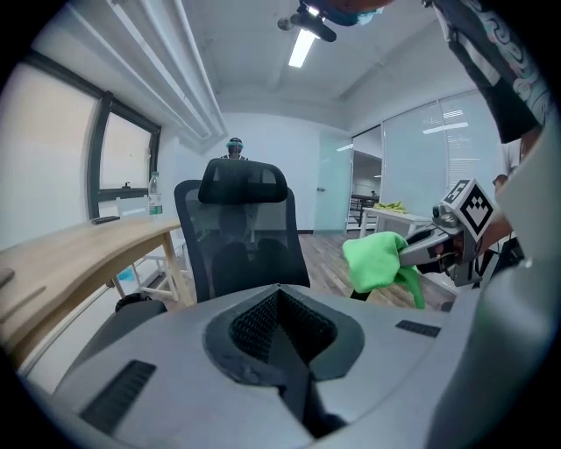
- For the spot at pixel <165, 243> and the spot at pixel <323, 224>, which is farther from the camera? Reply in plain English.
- Given the spot at pixel <165, 243> and the spot at pixel <323, 224>, the farther one from the lens is the spot at pixel <323, 224>.
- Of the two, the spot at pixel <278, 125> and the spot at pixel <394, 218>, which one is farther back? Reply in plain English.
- Of the spot at pixel <278, 125> and the spot at pixel <394, 218>, the one sitting further away is the spot at pixel <278, 125>.
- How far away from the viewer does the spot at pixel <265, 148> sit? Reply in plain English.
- Seen from the camera, the spot at pixel <265, 148> lies at a depth of 2.03 meters.
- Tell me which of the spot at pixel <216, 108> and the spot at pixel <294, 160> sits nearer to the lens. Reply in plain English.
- Between the spot at pixel <294, 160> and the spot at pixel <216, 108>, the nearer to the camera turns out to be the spot at pixel <216, 108>.
